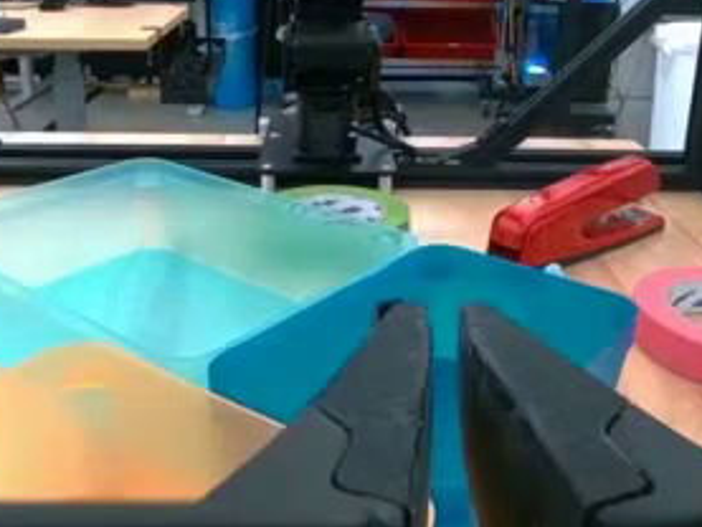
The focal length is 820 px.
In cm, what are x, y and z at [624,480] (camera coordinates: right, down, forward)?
(2.1, 1.6, 6.3)

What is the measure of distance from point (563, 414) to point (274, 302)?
0.46 meters

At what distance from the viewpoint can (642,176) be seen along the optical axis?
63.2 centimetres

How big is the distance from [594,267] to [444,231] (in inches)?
4.97

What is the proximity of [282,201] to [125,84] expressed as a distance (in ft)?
10.49

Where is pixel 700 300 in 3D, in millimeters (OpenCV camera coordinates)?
(215, 22, 500)

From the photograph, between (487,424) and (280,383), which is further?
(280,383)

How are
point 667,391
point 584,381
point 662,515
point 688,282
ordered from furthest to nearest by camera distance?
point 688,282 > point 667,391 > point 584,381 > point 662,515

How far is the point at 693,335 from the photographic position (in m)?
0.46

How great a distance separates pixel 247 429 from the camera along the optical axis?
292mm

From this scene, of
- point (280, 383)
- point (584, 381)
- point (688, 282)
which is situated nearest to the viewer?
point (584, 381)

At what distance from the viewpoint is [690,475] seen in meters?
0.06

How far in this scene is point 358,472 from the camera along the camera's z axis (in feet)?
0.21

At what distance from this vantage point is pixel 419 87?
384.5 centimetres

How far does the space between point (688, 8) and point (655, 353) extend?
0.40 metres

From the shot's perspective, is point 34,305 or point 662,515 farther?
point 34,305

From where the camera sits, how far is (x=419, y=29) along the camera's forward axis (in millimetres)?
3715

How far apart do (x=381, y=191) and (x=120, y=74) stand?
300.1cm

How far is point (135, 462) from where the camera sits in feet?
1.10

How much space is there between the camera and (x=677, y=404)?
440mm

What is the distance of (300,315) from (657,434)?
12.37 inches

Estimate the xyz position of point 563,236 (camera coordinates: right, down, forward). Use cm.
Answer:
(15.7, -2.0, 60.1)

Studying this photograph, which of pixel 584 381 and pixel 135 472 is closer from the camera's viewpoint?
pixel 584 381
